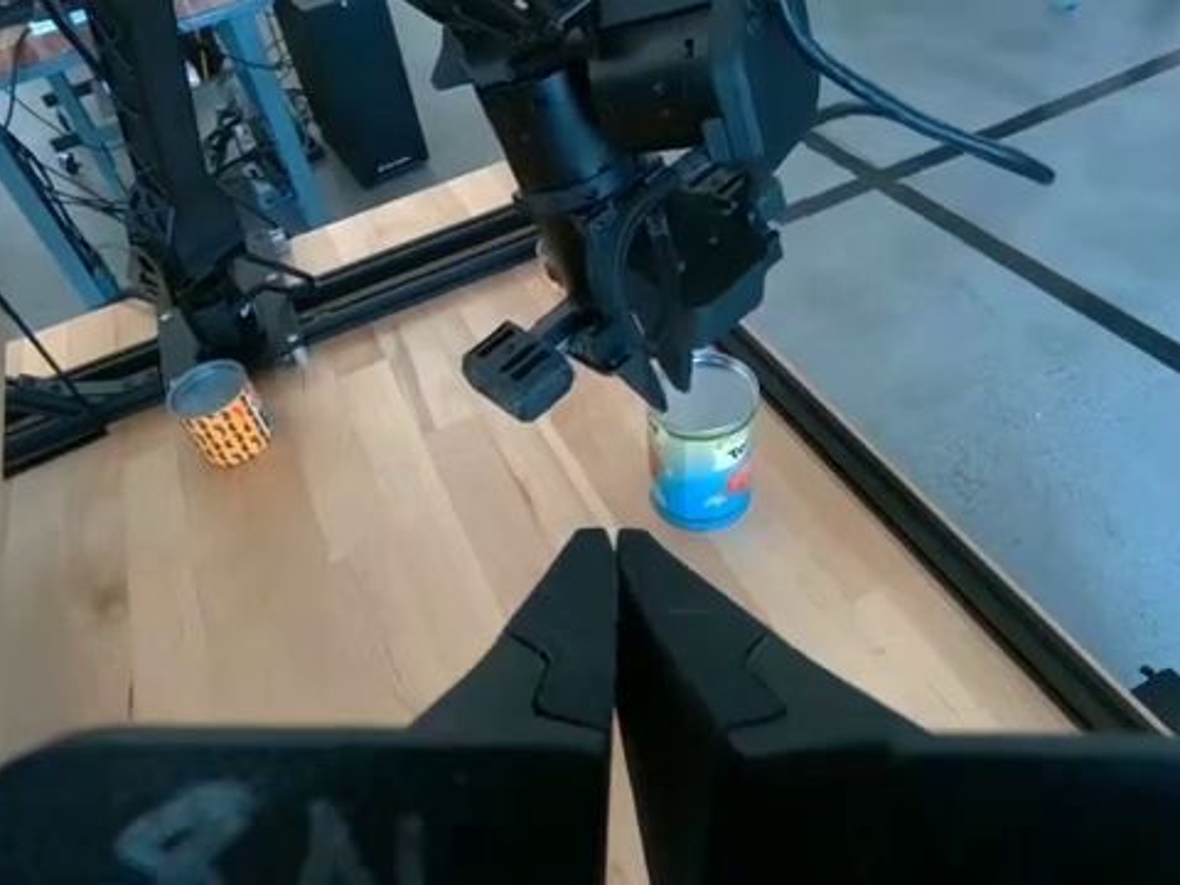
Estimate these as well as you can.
From the camera's view, which of the two is not the leftmost: the blue-labelled can at pixel <704, 431> or the orange-labelled can at pixel <212, 397>?
Answer: the blue-labelled can
Would you be wrong to say the orange-labelled can at pixel <212, 397> is in neither the centre nor the left of the picture?
Answer: yes
